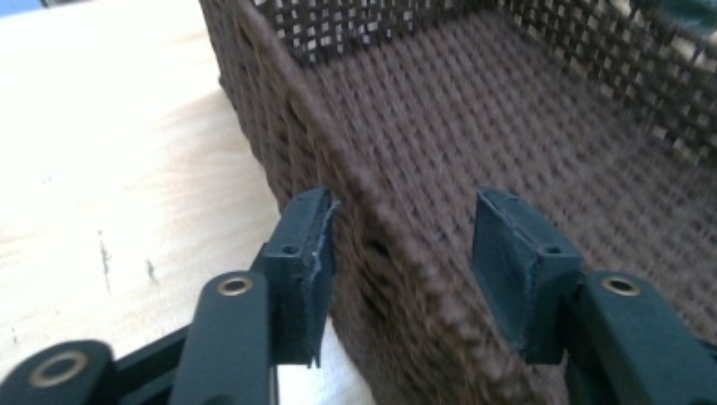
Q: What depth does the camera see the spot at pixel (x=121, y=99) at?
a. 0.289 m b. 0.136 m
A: a
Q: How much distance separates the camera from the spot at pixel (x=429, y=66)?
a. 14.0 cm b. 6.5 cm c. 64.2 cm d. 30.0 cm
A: d
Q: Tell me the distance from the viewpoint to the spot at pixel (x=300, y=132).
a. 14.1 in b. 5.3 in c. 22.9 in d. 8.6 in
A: b
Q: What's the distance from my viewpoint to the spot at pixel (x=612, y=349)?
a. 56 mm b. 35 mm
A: a
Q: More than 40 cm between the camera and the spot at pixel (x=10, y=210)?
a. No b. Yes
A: a
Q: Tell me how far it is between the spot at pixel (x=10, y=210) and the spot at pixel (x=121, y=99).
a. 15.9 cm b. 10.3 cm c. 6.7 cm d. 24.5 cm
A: b
